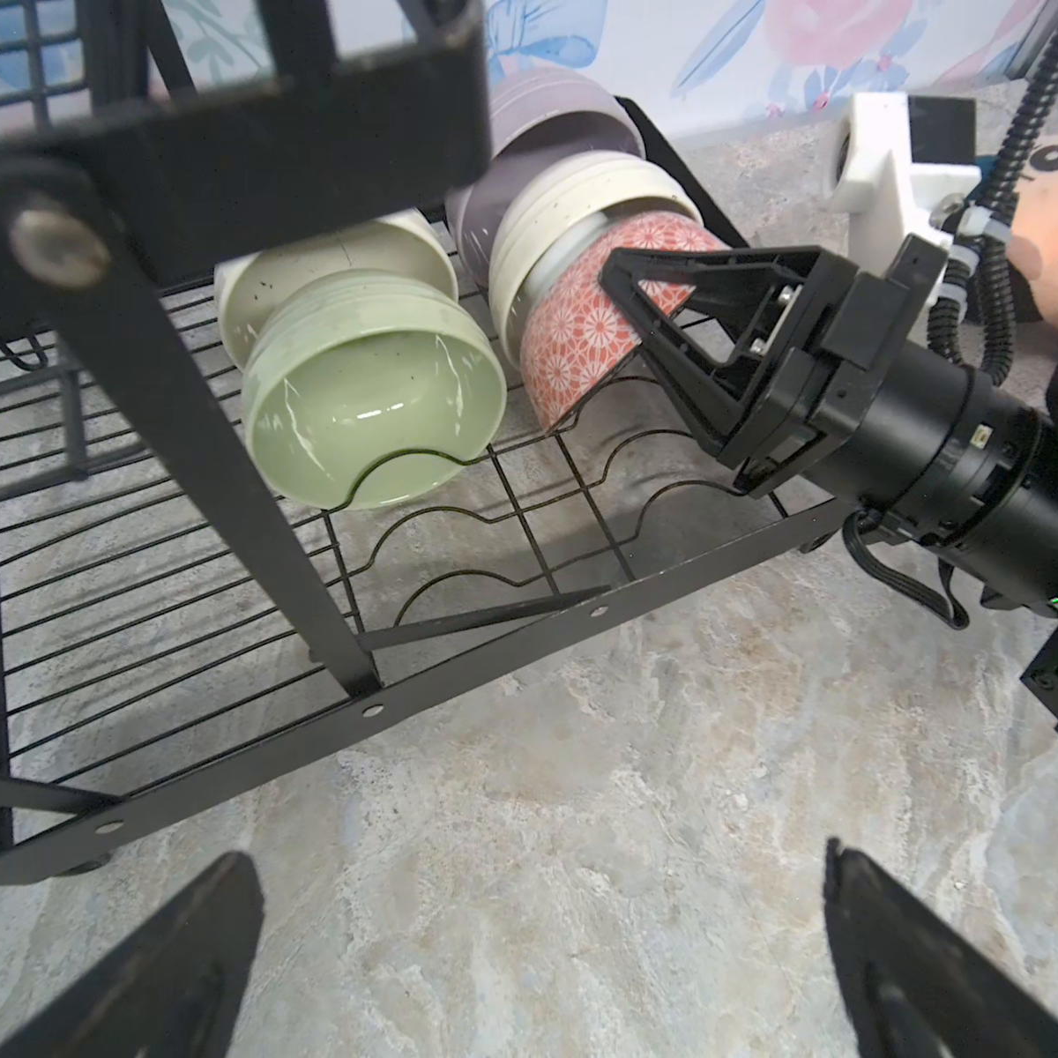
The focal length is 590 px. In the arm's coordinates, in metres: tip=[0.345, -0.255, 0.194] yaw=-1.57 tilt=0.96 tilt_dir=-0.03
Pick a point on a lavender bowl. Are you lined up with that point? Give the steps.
Lavender bowl: at (555, 101)
Going straight down, the gripper lands at: (532, 875)
Gap right in the picture: about 0.007 m
Gap up in the picture: about 0.306 m
Picture right, in the arm's axes = (cos(yaw), sin(yaw)) = (cos(-1.57), sin(-1.57)) = (0.001, -1.000)
Picture up, in the arm's axes = (-sin(yaw), cos(yaw)) = (1.000, 0.001)
Move = gap right * picture right + gap up * picture up = 0.007 * (0.001, -1.000) + 0.306 * (1.000, 0.001) = (0.306, -0.007) m
New position = tip + move = (0.345, -0.255) + (0.306, -0.007) = (0.651, -0.262) m
Length of the move = sqrt(0.306^2 + (-0.007)^2) = 0.306 m
Lined up (within 0.02 m)? 0.306 >= 0.02, so no
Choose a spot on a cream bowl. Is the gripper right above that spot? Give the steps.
Cream bowl: at (584, 212)
Going straight down, the gripper lands at: (532, 875)
Gap right in the picture: about 0.019 m
Gap up in the picture: about 0.237 m
Picture right, in the arm's axes = (cos(yaw), sin(yaw)) = (cos(-1.57), sin(-1.57)) = (0.001, -1.000)
Picture up, in the arm's axes = (-sin(yaw), cos(yaw)) = (1.000, 0.001)
Move = gap right * picture right + gap up * picture up = 0.019 * (0.001, -1.000) + 0.237 * (1.000, 0.001) = (0.237, -0.019) m
New position = tip + move = (0.345, -0.255) + (0.237, -0.019) = (0.582, -0.274) m
Length of the move = sqrt(0.237^2 + (-0.019)^2) = 0.238 m
Lined up (within 0.02 m)? 0.238 >= 0.02, so no
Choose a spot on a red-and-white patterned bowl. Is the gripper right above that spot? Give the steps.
Red-and-white patterned bowl: at (584, 339)
Going straight down, the gripper lands at: (532, 875)
Gap right in the picture: about 0.019 m
Gap up in the picture: about 0.182 m
Picture right, in the arm's axes = (cos(yaw), sin(yaw)) = (cos(-1.57), sin(-1.57)) = (0.001, -1.000)
Picture up, in the arm's axes = (-sin(yaw), cos(yaw)) = (1.000, 0.001)
Move = gap right * picture right + gap up * picture up = 0.019 * (0.001, -1.000) + 0.182 * (1.000, 0.001) = (0.182, -0.019) m
New position = tip + move = (0.345, -0.255) + (0.182, -0.019) = (0.527, -0.274) m
Length of the move = sqrt(0.182^2 + (-0.019)^2) = 0.183 m
Lined up (within 0.02 m)? 0.183 >= 0.02, so no
